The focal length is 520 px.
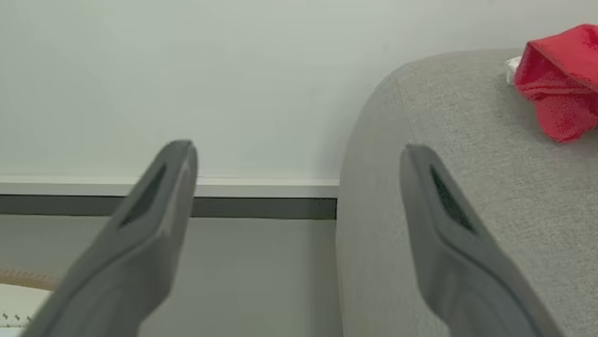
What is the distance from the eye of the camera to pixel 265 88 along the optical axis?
0.66 m

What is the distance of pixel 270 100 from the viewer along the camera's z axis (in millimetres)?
672

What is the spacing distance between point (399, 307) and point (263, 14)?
403 mm

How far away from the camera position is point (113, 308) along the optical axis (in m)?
0.07

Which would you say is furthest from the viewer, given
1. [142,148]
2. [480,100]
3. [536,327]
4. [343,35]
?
[142,148]

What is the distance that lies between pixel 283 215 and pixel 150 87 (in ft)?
0.89

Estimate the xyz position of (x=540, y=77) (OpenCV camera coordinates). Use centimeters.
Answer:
(15.8, -6.0, 33.4)

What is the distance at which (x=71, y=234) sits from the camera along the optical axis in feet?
2.48

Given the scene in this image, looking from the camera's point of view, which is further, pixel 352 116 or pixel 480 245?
pixel 352 116

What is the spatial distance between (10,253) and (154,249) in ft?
2.47

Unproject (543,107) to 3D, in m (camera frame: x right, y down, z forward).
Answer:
(0.160, -0.040, 0.334)

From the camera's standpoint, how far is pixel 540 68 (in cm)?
33.2

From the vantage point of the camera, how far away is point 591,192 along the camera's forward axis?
299 millimetres

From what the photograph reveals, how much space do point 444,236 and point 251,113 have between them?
611 millimetres

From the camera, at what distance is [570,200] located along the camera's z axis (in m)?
0.30

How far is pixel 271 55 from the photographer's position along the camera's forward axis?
2.074 feet

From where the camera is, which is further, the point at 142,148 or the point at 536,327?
the point at 142,148

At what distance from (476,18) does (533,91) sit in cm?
29.9

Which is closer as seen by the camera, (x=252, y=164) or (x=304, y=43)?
(x=304, y=43)

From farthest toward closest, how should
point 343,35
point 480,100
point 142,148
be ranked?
point 142,148, point 343,35, point 480,100

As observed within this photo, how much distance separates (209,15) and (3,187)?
0.41 meters

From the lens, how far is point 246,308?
666 millimetres

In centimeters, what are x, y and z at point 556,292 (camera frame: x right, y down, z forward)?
(12.6, 6.1, 25.6)
